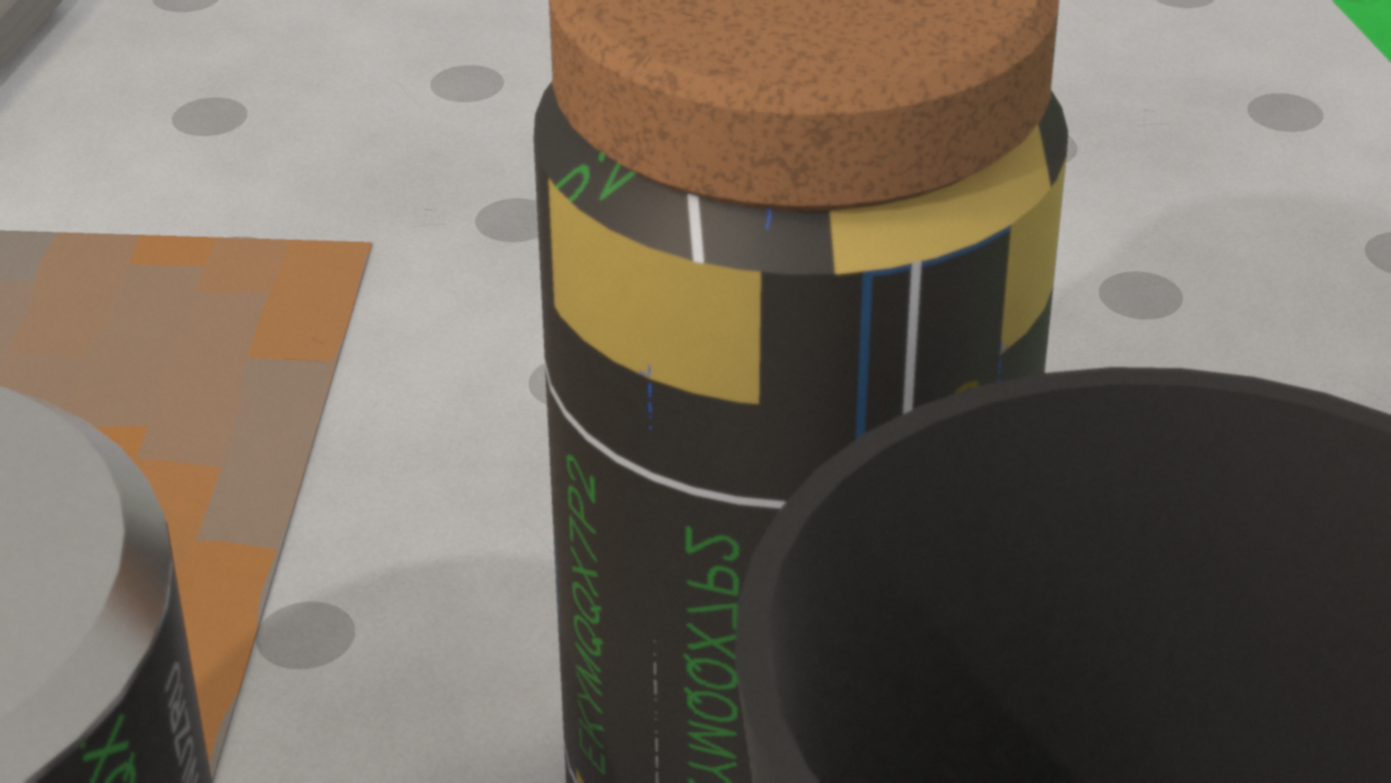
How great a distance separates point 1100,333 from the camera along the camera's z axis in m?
0.456

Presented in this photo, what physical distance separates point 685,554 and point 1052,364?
17.3 cm

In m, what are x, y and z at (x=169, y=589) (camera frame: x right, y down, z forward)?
(-0.051, 0.019, 0.243)

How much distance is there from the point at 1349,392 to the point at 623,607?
0.189 metres

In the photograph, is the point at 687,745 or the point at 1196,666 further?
the point at 687,745

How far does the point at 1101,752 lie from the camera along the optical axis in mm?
281

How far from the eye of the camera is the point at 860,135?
25.5 cm

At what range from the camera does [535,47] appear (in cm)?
54.1

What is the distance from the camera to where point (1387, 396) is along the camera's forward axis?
1.445 ft

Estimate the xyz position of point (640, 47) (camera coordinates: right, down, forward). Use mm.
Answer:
(-6, -36, 260)

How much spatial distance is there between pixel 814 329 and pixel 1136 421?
0.116 feet

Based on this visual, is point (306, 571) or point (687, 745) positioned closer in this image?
point (687, 745)

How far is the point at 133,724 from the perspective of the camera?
0.234m

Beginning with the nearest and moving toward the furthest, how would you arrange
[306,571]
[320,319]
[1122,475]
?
[1122,475]
[306,571]
[320,319]

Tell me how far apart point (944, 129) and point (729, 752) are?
8.9 cm

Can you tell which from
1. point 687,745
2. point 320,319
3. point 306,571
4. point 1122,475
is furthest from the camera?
point 320,319

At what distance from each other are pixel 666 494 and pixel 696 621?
0.061 feet

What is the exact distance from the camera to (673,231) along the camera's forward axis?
0.265m

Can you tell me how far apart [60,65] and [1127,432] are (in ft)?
1.112

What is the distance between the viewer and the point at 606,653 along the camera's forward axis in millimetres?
310

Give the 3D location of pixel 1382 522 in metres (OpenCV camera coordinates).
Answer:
(0.070, 0.013, 0.254)

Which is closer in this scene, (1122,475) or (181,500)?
(1122,475)

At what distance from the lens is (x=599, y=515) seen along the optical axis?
297 mm
